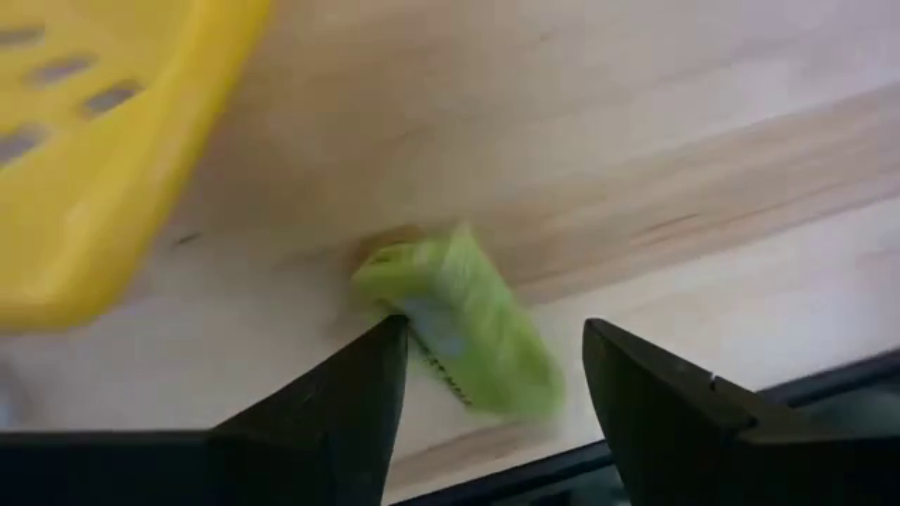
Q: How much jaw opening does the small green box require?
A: Around 2.9 centimetres, I'd say.
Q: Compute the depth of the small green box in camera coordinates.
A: Estimated at 11.0 centimetres.
